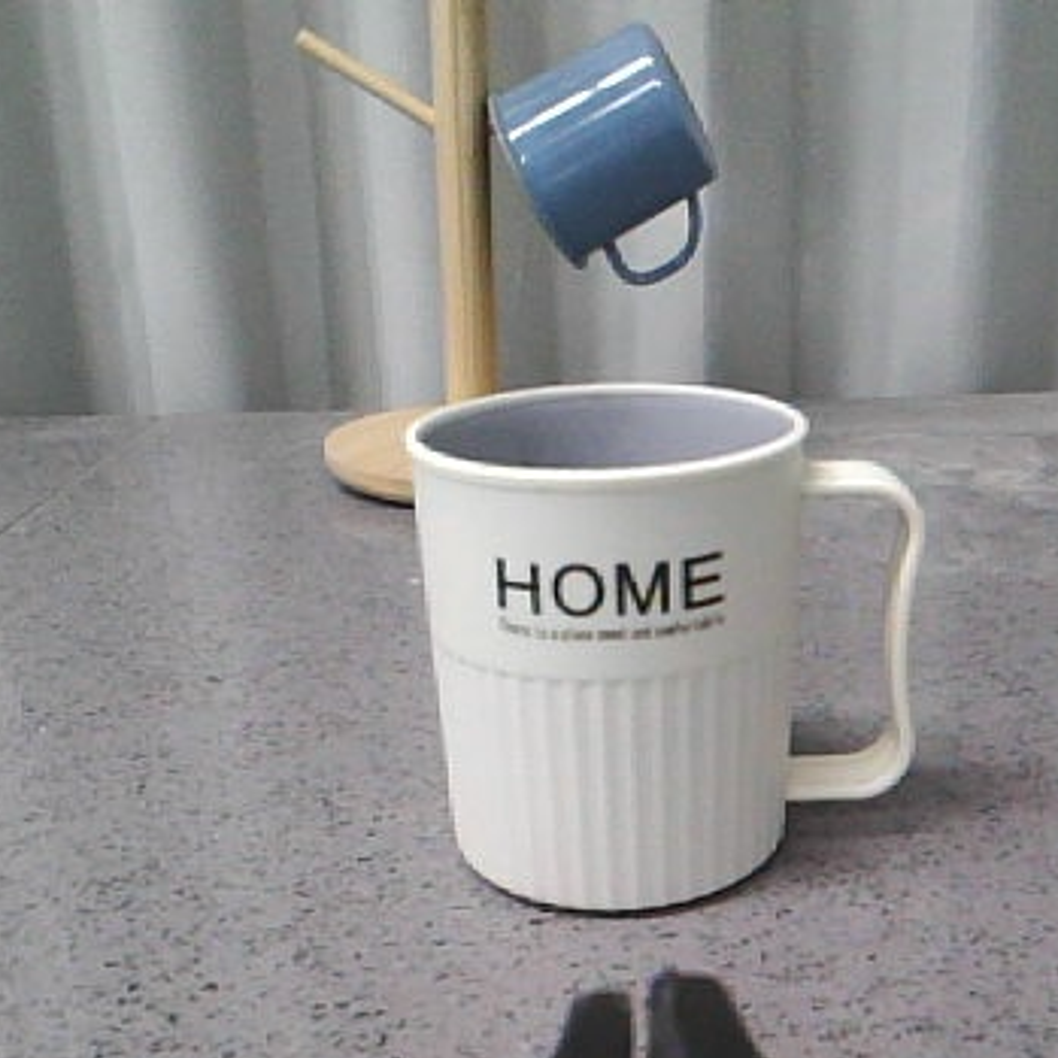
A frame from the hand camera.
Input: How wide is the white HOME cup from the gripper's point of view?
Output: 10.3 cm
